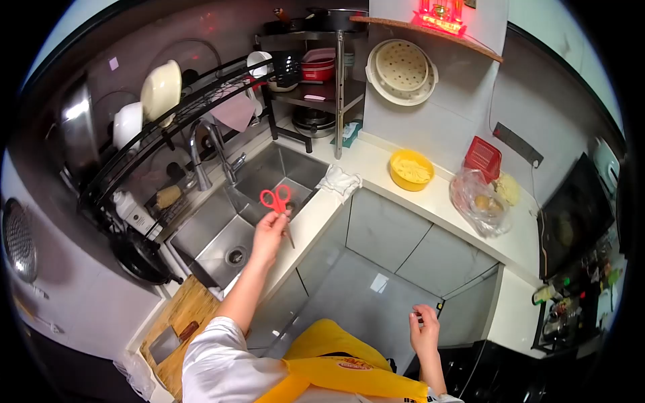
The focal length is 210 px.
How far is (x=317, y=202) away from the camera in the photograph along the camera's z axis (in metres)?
0.81

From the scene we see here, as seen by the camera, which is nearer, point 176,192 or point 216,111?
point 176,192

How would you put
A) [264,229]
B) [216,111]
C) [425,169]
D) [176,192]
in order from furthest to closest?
1. [425,169]
2. [216,111]
3. [176,192]
4. [264,229]

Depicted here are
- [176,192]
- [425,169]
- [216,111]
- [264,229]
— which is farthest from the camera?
[425,169]

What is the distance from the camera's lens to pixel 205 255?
0.93m

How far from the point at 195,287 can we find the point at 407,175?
0.95 metres

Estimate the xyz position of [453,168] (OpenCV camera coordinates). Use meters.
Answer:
(0.641, -0.183, 0.823)

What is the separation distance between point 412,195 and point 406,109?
486mm

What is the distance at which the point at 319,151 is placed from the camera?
1.06 meters

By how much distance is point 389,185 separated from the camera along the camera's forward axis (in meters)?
1.07

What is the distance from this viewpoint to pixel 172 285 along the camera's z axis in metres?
0.62

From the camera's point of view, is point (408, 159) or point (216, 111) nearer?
point (216, 111)

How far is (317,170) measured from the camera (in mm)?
1450

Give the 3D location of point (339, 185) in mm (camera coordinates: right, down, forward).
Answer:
(86, -91, 855)

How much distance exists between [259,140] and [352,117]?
57.0 cm

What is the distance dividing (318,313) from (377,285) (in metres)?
0.49

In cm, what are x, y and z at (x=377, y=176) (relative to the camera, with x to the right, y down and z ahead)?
(30.7, -15.7, 104.4)

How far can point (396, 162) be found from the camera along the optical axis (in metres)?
0.88

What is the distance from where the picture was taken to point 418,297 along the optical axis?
128.9 centimetres

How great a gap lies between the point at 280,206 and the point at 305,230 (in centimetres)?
28.3

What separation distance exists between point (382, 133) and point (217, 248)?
1.00m

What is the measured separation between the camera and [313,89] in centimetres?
92.5

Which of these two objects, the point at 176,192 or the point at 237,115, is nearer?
the point at 176,192
